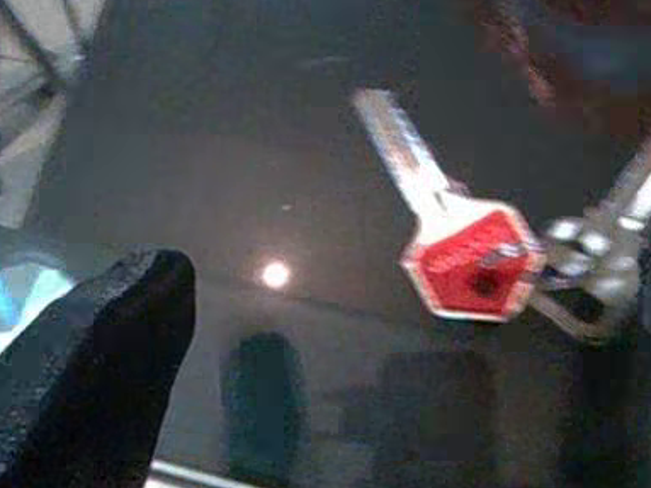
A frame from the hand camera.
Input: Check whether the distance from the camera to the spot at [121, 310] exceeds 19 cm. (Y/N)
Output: N
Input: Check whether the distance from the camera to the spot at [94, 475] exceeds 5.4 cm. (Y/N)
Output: Y
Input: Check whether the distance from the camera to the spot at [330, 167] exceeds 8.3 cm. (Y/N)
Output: Y
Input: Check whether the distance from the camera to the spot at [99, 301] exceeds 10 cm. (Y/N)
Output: N
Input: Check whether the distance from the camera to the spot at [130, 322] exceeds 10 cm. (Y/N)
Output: N
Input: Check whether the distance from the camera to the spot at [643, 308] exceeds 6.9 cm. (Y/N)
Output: Y
